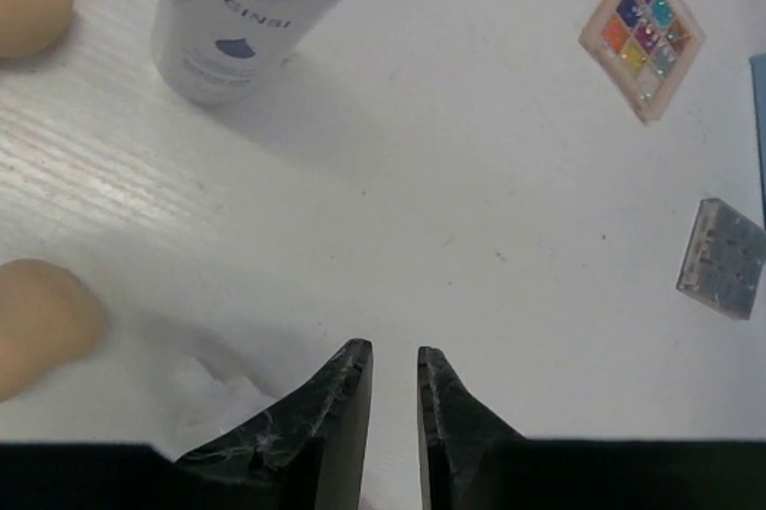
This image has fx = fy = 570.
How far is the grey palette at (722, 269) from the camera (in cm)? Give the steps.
Actual span ≈ 6.6 cm
Edge pixels: (712, 305), (738, 214)
Span in pixels = √((738 - 712)² + (305 - 214)²) = 95 px
Distance from the camera = focal length × actual span / span in pixels = 570 × 6.6 / 95 = 39.6 cm
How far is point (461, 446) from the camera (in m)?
0.08
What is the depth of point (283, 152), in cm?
24.7
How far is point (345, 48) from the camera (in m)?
0.26
